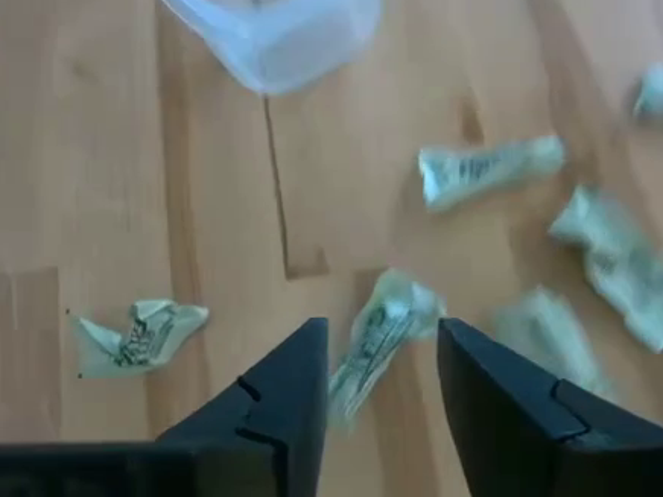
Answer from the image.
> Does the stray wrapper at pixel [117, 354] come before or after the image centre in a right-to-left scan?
after
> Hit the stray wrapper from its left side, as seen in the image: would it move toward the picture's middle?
yes
